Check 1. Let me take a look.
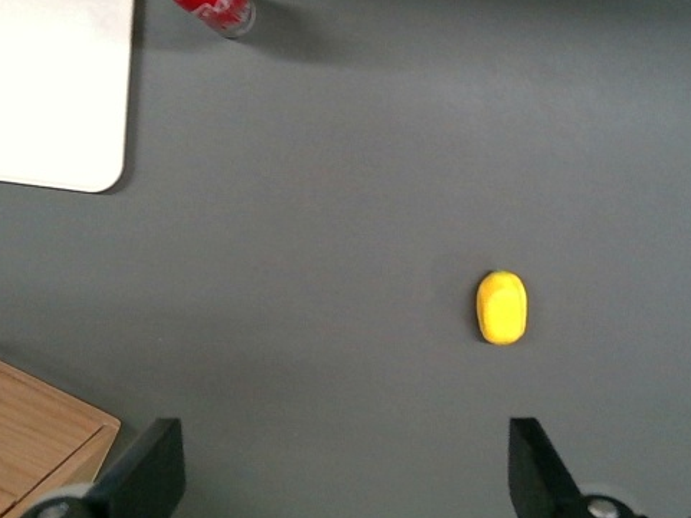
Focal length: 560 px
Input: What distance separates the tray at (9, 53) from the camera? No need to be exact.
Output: 593 mm
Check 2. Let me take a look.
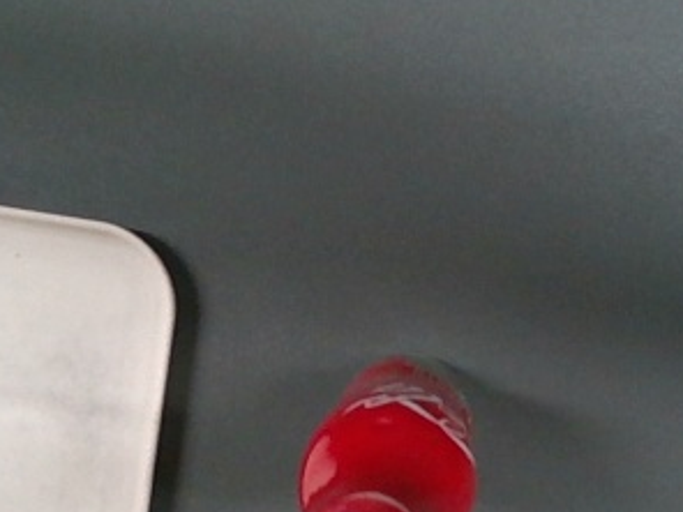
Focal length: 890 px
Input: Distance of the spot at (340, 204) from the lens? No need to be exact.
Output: 362 mm
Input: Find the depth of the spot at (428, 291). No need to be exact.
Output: 358 mm
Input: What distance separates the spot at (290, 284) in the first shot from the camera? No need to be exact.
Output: 622 mm
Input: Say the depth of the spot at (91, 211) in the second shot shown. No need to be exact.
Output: 372 mm
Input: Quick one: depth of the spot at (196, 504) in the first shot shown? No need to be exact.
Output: 675 mm
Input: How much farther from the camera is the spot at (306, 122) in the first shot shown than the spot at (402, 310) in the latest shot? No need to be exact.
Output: 230 mm
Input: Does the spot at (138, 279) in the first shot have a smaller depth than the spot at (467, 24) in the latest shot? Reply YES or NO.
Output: NO
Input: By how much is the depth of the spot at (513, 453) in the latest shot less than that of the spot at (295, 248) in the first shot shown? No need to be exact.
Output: 259 mm
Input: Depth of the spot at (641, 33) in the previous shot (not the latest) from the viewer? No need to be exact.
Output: 556 mm
